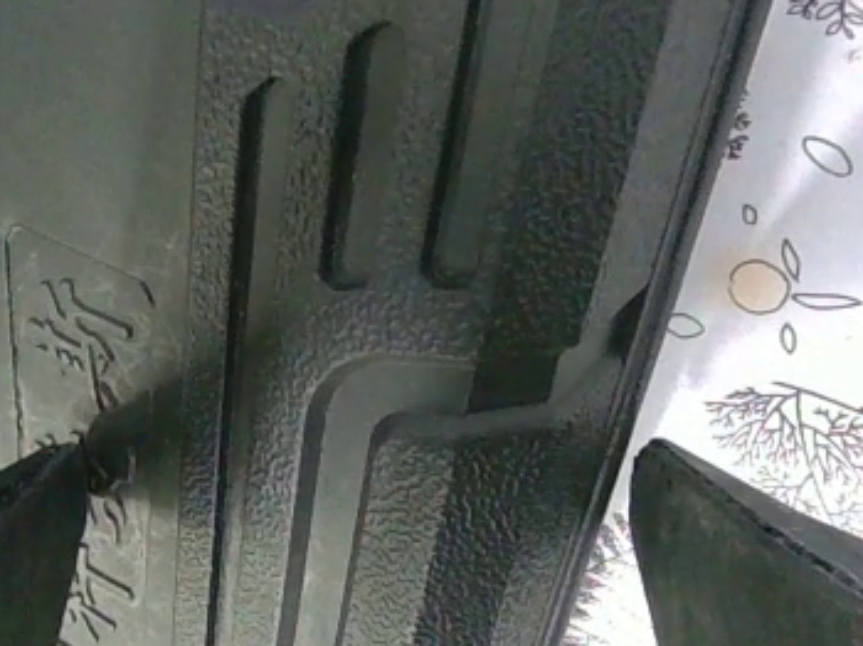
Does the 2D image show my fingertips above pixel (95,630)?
yes
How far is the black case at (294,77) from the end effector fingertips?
2.7 inches
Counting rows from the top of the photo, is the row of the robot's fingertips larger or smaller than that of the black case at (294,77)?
larger
